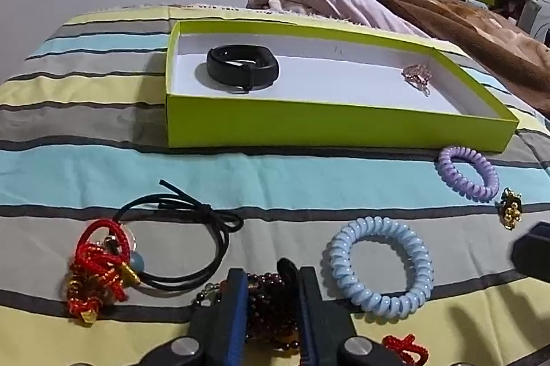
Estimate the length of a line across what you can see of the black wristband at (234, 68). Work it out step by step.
Actual span ≈ 5.6 cm
Edge pixels: (206, 68), (279, 68)
Span in the image = 279 − 206 = 73 px
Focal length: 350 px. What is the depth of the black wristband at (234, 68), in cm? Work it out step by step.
Distance = focal length × actual span / span in the image = 350 × 5.6 / 73 = 26.8 cm
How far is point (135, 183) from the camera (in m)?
0.17
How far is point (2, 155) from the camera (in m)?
0.17
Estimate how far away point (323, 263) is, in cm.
15.6
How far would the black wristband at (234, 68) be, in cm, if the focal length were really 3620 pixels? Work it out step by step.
Distance = focal length × actual span / span in the image = 3620 × 5.6 / 73 = 277.7 cm
